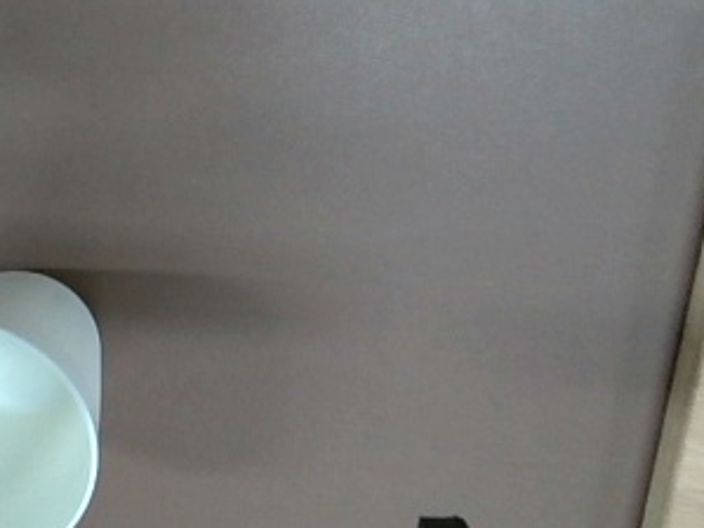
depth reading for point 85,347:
28.2 cm.
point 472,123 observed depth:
31.5 cm.
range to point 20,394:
31.6 cm.
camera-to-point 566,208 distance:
32.7 cm.
